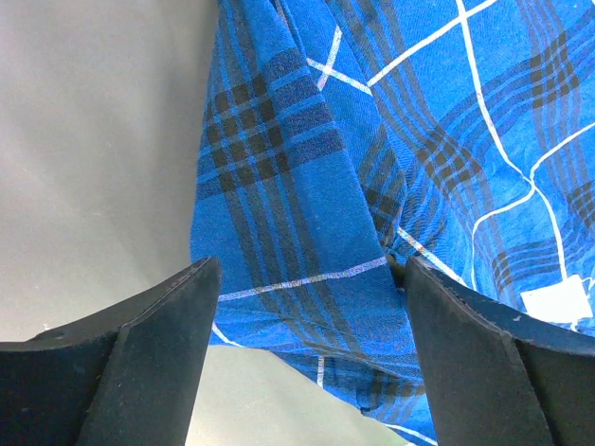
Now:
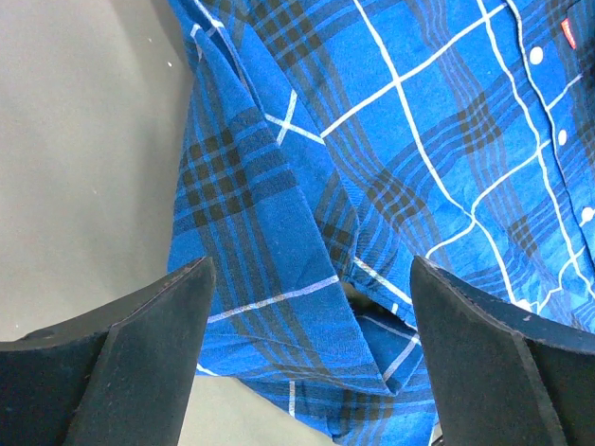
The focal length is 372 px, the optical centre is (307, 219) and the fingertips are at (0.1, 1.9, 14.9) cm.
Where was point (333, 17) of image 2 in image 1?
out of view
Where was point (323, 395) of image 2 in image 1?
[353, 368]
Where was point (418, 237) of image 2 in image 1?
[468, 204]
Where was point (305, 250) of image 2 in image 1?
[349, 226]
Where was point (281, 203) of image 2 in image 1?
[324, 169]
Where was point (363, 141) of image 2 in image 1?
[416, 91]
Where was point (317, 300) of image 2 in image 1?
[360, 284]
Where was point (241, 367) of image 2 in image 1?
[270, 342]
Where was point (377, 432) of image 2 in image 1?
[408, 407]
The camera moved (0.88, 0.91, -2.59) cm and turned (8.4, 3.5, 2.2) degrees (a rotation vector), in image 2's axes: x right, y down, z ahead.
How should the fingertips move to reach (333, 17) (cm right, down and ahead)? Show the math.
In image 1: out of view, so can't triangulate
Depth by eye: about 22.1 cm
Right of the camera = (x - centre x) * depth / focal length = (333 - 307) * 22.1 / 372 = 1.5 cm
Down from the camera = (y - centre y) * depth / focal length = (17 - 219) * 22.1 / 372 = -12.0 cm
From the fingertips = (right, down, depth) - fingertips = (1.5, -12.0, 22.1) - (0.1, 1.9, 14.9) = (1.4, -13.9, 7.2) cm
Between the fingers? no
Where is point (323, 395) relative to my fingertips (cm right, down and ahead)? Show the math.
In image 1: (353, 368)
Lens distortion: small
Without the rotation = (353, 368) rotated by (-8.4, -3.5, -2.2) degrees = (340, 433)
Parallax in y = 433 - 395 = 38 px
Pixels from centre = 433 - 219 = 214 px
Depth = (focal length * move down - pixels from centre * move ahead) / parallax = (372 * 0.91 - 214 * (-2.59)) / 38 = (338.52 - (-554.26)) / 38 = 892.78 / 38 = 23.5 cm
Right of the camera = (x - centre x) * depth / focal length = (323 - 307) * 23.5 / 372 = 1.0 cm
Down from the camera = (y - centre y) * depth / focal length = (395 - 219) * 23.5 / 372 = 11.1 cm
From the fingertips = (right, down, depth) - fingertips = (1.0, 11.1, 23.5) - (0.1, 1.9, 14.9) = (0.9, 9.2, 8.6) cm
Between the fingers? no
